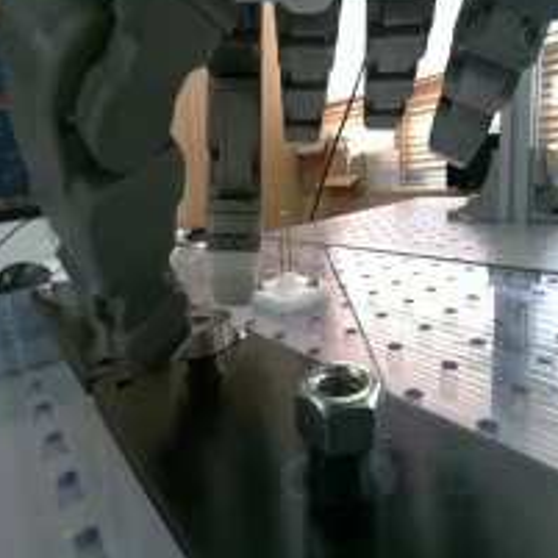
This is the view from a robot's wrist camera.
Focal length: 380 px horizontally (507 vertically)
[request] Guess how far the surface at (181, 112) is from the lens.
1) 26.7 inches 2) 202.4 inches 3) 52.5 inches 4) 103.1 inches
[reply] 4
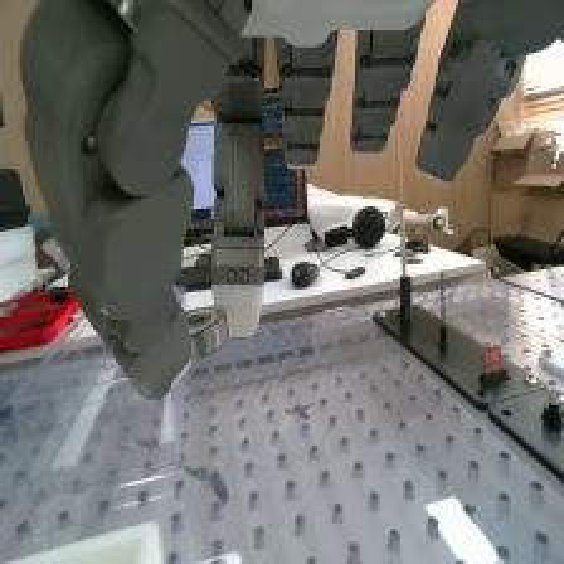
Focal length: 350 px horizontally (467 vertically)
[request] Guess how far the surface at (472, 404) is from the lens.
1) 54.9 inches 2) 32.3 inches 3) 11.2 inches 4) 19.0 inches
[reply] 3
